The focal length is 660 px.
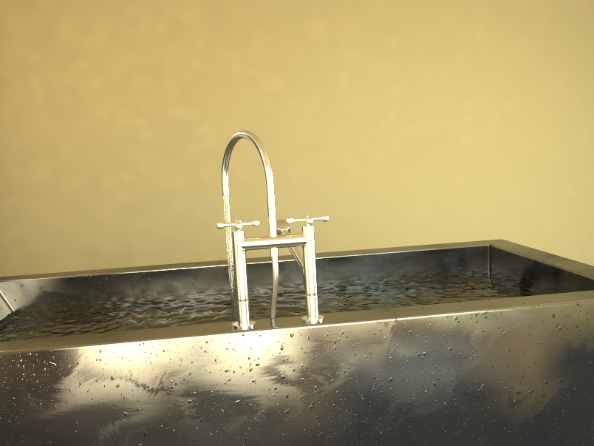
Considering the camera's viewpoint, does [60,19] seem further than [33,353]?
Yes

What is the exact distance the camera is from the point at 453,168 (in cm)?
499

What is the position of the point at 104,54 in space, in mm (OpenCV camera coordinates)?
(-1349, -1181, 4621)

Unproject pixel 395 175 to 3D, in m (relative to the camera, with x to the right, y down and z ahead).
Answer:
(0.75, -0.36, 4.94)

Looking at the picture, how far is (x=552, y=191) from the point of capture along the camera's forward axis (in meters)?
5.09

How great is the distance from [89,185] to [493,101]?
10.0 feet

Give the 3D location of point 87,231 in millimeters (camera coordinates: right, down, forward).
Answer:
(-1504, 64, 4727)

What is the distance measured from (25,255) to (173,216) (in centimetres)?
108

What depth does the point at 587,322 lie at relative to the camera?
1.59 metres

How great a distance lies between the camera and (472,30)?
4.90 meters

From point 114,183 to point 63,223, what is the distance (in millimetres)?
463

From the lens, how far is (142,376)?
1.48 m

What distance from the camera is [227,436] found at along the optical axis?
152 centimetres

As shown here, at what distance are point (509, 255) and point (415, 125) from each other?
8.77 feet

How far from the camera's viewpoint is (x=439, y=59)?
4891mm

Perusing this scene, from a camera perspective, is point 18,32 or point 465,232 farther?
point 465,232

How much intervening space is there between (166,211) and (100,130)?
0.73m

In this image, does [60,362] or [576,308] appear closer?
[60,362]

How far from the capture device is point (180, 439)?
1.51 metres

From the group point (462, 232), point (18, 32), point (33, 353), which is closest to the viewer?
point (33, 353)

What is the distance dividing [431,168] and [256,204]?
1356 millimetres

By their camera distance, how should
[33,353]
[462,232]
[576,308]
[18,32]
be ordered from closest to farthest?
[33,353] < [576,308] < [18,32] < [462,232]

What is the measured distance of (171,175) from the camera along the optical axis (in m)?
4.75
